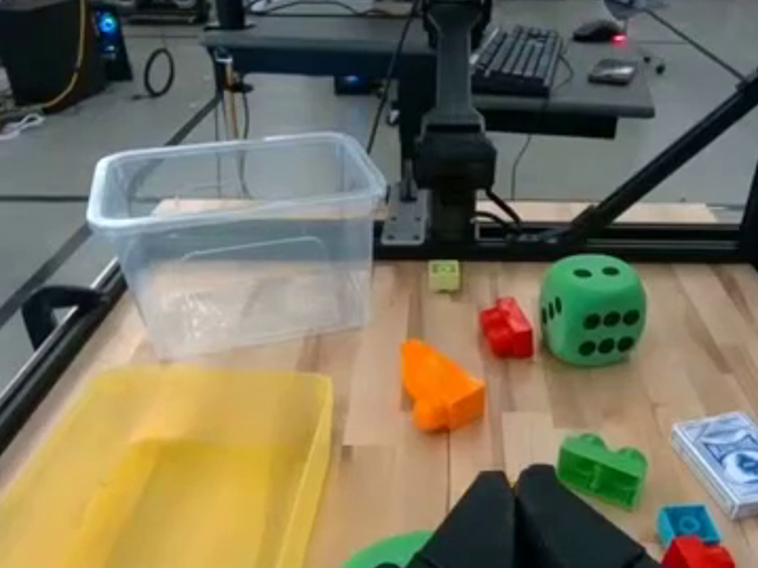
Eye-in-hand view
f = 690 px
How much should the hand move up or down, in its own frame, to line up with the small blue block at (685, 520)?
Shift 19.6 cm down.
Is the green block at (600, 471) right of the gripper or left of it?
Confirmed: right.
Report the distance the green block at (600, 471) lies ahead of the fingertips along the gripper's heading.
35.2 cm along the approach axis.
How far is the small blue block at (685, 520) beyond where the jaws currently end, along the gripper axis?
30.8 cm ahead.
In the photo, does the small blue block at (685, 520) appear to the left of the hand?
No
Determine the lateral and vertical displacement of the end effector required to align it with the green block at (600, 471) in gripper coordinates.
It's 10.6 cm right and 18.2 cm down in the gripper's frame.
